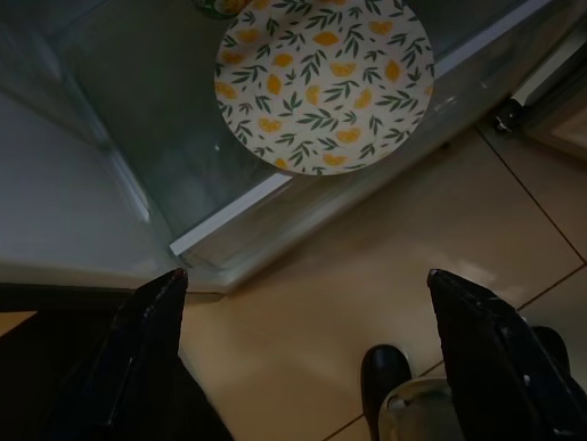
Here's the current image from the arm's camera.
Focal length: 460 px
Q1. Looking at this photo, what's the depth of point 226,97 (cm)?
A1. 29.0 cm

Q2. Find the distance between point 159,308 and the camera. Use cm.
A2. 8.7 cm

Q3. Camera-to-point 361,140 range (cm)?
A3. 28.4 cm

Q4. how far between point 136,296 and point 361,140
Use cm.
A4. 21.6 cm

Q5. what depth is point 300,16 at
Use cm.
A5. 30.0 cm

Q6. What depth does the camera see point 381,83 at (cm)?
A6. 29.0 cm

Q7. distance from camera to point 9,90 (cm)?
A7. 20.8 cm

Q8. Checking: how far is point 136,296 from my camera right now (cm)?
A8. 9.1 cm

